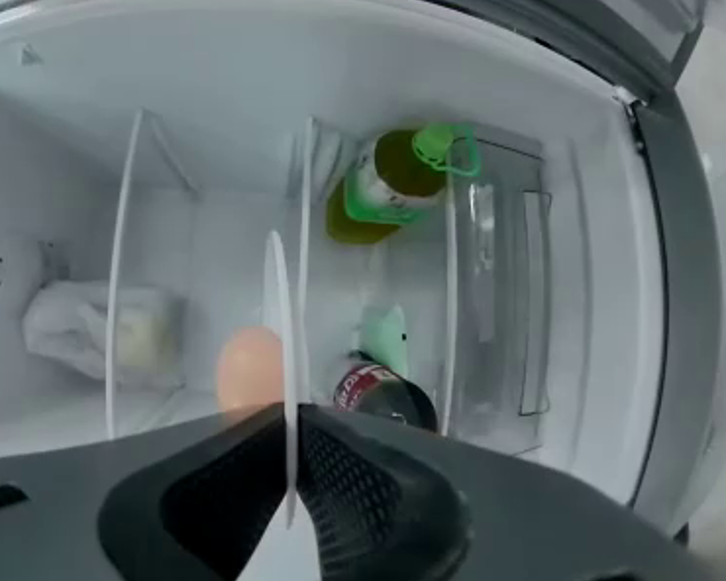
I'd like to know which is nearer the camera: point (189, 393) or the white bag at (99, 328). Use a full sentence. When point (189, 393) and the white bag at (99, 328) are compared by distance to the camera, the closer is the white bag at (99, 328).
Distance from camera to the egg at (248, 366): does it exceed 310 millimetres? no
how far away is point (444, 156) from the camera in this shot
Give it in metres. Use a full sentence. Relative to the camera, point (444, 156) sits at a depth of 0.29 metres.
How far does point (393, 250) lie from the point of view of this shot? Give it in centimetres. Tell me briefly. Looking through the camera, point (393, 250) is about 61 centimetres away.
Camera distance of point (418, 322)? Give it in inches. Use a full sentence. In this image, the depth of point (418, 322) is roughly 25 inches.
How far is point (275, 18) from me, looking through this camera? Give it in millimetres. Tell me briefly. The camera sees point (275, 18) at a depth of 169 millimetres.
